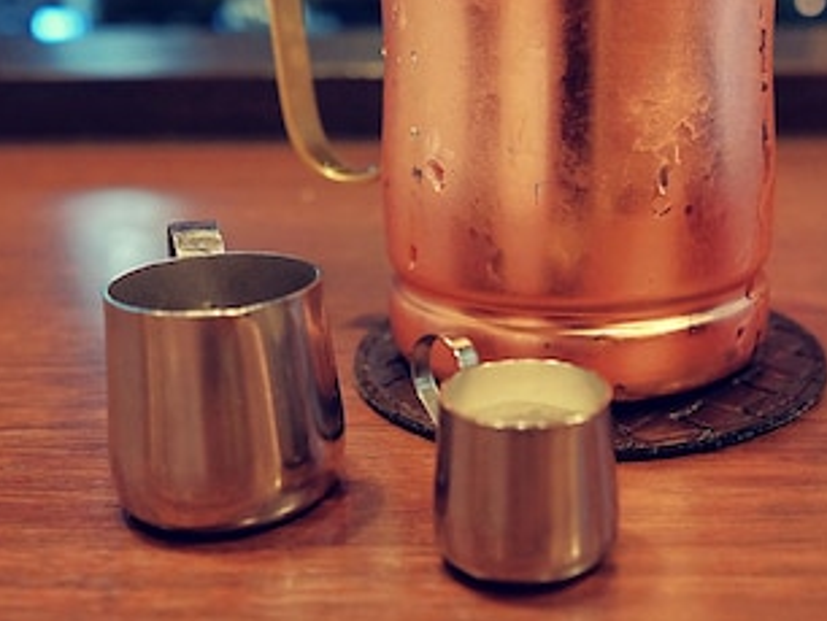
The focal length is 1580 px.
Length of the black round trivet (mm)? Leave out the unit.
94
distance from camera to the copper pitcher (mm)? Leave out the unit.
290
What distance is the black round trivet from the camera at (mm)? Leave out the unit.
311
